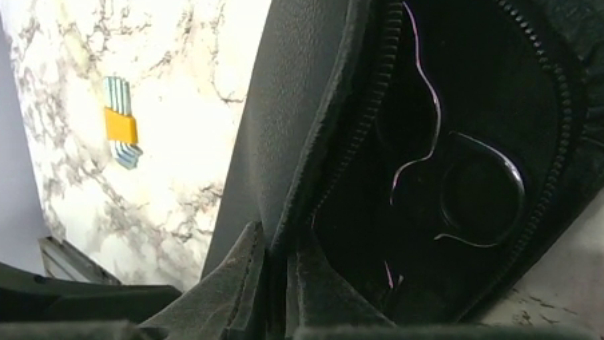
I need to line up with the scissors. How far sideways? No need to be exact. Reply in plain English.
About 4 cm right, I think.
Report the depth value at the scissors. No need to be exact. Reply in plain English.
Approximately 13 cm.
